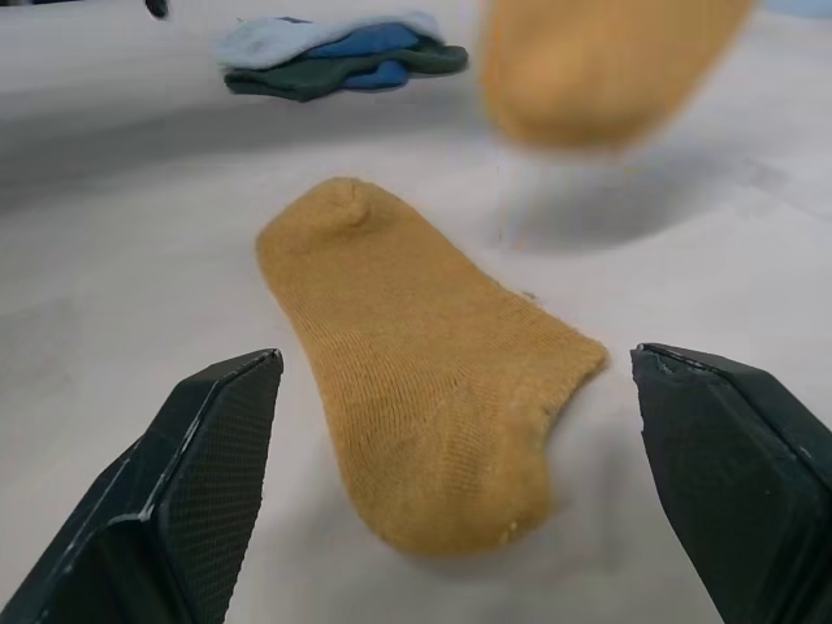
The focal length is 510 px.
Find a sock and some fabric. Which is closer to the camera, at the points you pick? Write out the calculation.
Sock: pixel (446, 376), depth ≈ 15.3 cm
Fabric: pixel (302, 81), depth ≈ 34.7 cm
Comparison: 15.3 < 34.7
Answer: sock
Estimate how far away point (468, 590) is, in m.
0.11
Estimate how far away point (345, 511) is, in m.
0.13
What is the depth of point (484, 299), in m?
0.18
